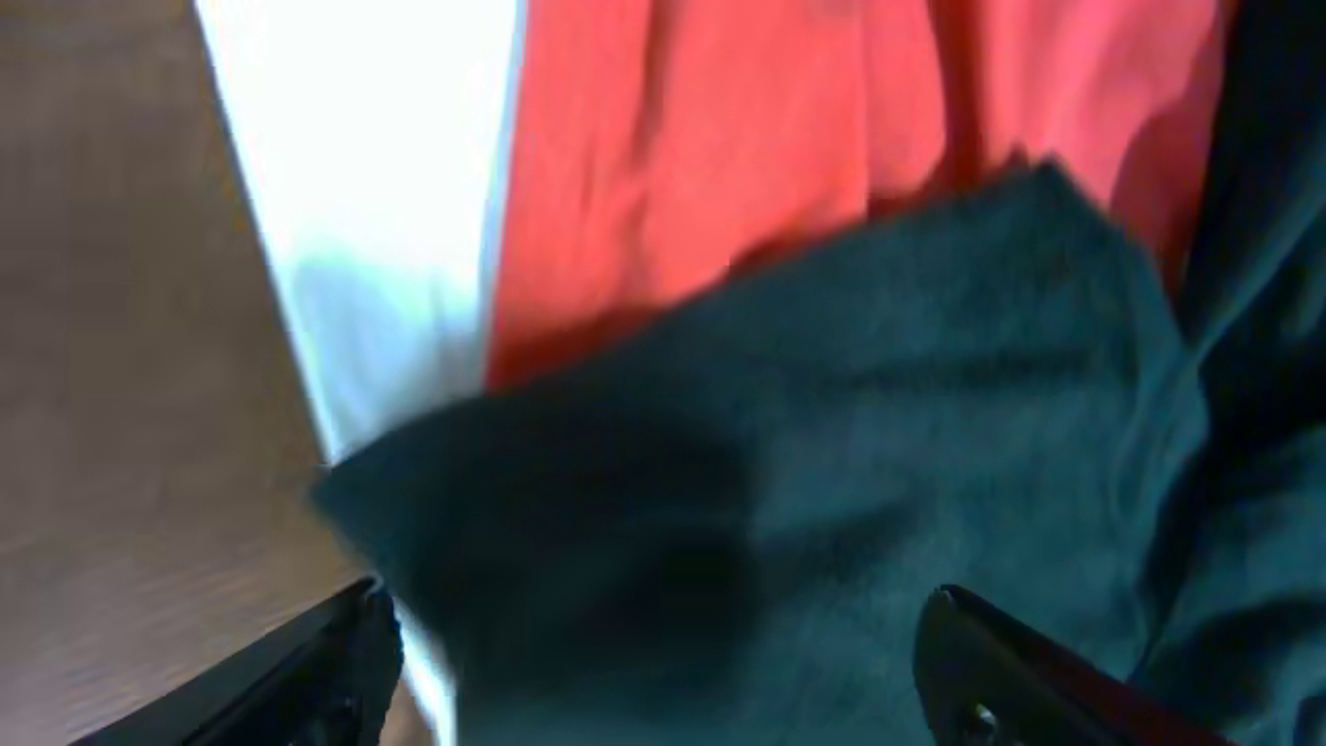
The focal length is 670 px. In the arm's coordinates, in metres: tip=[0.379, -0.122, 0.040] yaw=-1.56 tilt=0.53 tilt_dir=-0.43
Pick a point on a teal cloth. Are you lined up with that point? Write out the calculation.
Teal cloth: at (831, 477)
Spot straight below the gripper: (616, 565)
Offset right in the image ≈ 0.044 m
Offset up in the image ≈ 0.016 m
Image right, in the arm's axes = (cos(yaw), sin(yaw)) = (cos(-1.56), sin(-1.56)) = (0.011, -1.000)
Image up, in the arm's axes = (-sin(yaw), cos(yaw)) = (1.000, 0.011)
Move = offset right * image right + offset up * image up = 0.044 * (0.011, -1.000) + 0.016 * (1.000, 0.011) = (0.016, -0.044) m
Target = tip + move = (0.379, -0.122) + (0.016, -0.044) = (0.395, -0.166) m
Length of the move = sqrt(0.016^2 + (-0.044)^2) = 0.047 m
Lined up (within 0.02 m)? 0.047 >= 0.02, so no
